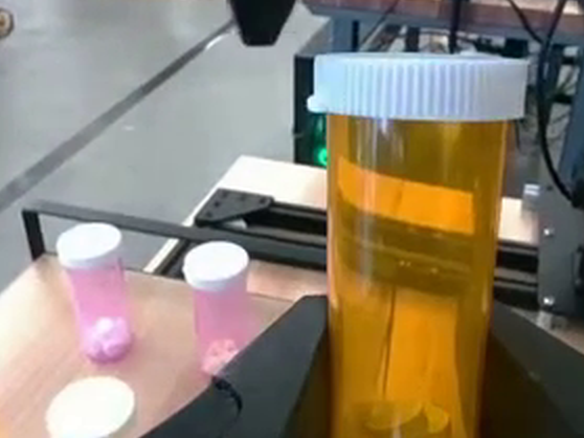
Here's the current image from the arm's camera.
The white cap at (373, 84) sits 8.1 cm from the camera.
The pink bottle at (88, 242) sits 29.2 cm from the camera.
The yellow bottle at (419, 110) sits 8.0 cm from the camera.
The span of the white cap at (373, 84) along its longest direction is 2.6 cm.
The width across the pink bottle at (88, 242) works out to 2.3 cm.
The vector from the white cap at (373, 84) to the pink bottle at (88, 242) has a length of 24.2 cm.
